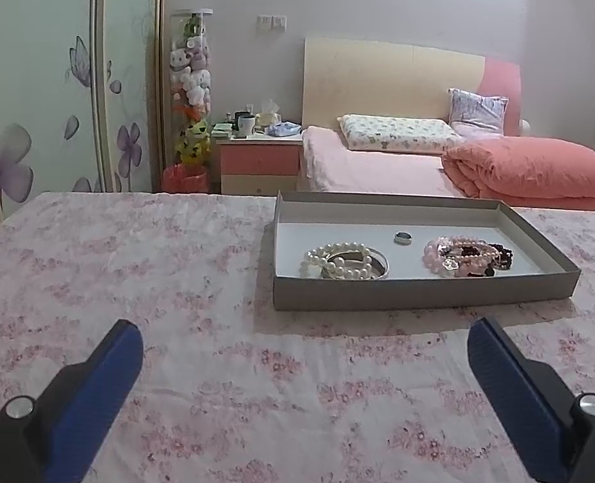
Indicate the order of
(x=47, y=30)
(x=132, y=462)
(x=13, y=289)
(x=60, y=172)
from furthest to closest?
(x=60, y=172) > (x=47, y=30) > (x=13, y=289) > (x=132, y=462)

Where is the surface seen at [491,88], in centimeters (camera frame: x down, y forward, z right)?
(-99.5, 224.4, 128.0)

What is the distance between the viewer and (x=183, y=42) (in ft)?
6.432

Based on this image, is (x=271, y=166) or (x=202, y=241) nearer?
(x=202, y=241)

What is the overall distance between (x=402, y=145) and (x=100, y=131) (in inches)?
58.01

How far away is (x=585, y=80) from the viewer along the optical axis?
2273mm

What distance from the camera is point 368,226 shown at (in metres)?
0.505

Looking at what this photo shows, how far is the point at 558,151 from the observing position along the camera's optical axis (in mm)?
1326

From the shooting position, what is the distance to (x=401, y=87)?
7.356 ft

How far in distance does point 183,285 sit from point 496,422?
0.300 meters

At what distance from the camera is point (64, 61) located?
1125 mm

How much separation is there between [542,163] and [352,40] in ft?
4.582

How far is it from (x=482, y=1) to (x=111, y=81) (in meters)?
2.294

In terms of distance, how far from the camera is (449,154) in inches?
66.64

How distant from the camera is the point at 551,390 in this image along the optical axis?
0.236 feet

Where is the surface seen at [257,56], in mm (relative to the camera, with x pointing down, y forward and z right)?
(-1110, 2188, -246)

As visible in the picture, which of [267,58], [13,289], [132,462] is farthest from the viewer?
[267,58]

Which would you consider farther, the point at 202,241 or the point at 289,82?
the point at 289,82

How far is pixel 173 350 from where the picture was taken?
0.293 metres

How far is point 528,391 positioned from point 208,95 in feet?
7.666

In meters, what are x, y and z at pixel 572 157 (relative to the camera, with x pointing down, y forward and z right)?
(-0.323, 1.293, 1.112)

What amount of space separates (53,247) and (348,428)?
1.286 ft
